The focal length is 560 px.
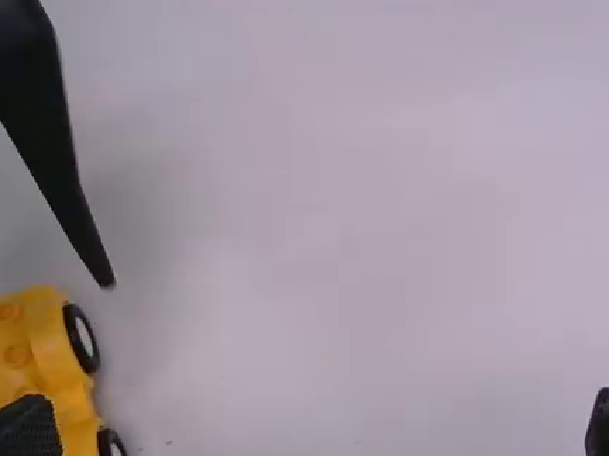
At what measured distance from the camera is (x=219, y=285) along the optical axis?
0.233 m

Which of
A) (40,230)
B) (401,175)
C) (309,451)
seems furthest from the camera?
(401,175)

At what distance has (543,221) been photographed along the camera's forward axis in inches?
9.97

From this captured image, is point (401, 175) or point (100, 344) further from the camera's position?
point (401, 175)

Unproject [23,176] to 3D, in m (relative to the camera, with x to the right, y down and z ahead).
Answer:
(-0.126, -0.023, 0.250)

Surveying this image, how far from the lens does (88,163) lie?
0.254m

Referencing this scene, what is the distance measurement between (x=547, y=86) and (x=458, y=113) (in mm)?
55

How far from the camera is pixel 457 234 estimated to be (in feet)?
0.814

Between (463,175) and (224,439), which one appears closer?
(224,439)

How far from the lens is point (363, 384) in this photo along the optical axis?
0.218m

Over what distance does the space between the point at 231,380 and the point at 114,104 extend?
14.5 centimetres

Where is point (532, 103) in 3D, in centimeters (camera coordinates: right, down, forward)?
(11.8, -6.5, 28.2)

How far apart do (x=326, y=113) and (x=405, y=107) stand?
1.59 inches

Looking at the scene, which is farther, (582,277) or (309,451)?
(582,277)

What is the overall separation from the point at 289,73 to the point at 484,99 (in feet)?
0.331

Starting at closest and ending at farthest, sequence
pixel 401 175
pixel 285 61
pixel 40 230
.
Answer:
pixel 40 230
pixel 401 175
pixel 285 61

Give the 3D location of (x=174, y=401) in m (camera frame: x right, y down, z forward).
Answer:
(-0.050, 0.066, 0.212)

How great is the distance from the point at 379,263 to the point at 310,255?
30 mm

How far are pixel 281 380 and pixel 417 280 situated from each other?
7.2 cm

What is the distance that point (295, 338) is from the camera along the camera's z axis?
0.225 m

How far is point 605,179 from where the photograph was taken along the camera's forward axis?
265 mm

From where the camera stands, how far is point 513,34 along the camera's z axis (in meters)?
0.302

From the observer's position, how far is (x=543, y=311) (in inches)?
9.23
